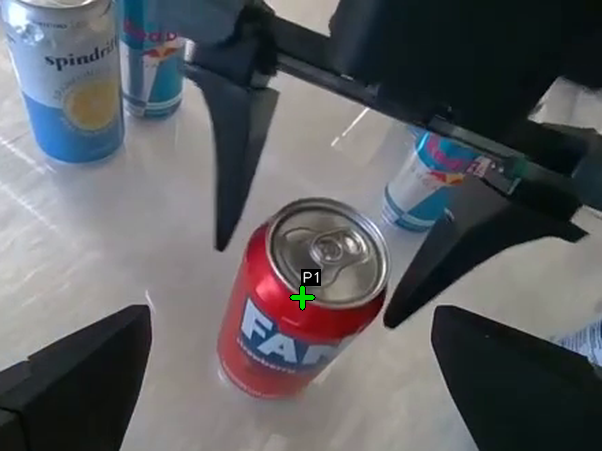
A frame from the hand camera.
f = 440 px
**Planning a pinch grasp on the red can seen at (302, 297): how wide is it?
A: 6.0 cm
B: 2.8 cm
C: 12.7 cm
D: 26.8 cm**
A

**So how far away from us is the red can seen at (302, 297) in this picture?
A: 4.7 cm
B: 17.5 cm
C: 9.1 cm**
B

